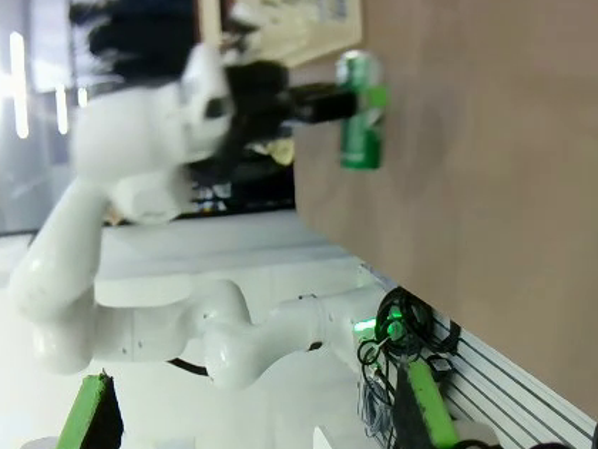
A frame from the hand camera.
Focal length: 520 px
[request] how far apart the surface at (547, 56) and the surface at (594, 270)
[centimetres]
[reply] 18.6
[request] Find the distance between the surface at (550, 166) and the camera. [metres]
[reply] 0.427
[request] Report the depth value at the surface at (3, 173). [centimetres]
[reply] 239.6
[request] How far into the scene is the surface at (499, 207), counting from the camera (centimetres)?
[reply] 50.7
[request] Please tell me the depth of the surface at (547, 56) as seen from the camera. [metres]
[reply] 0.408
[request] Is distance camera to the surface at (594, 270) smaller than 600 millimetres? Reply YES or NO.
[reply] YES
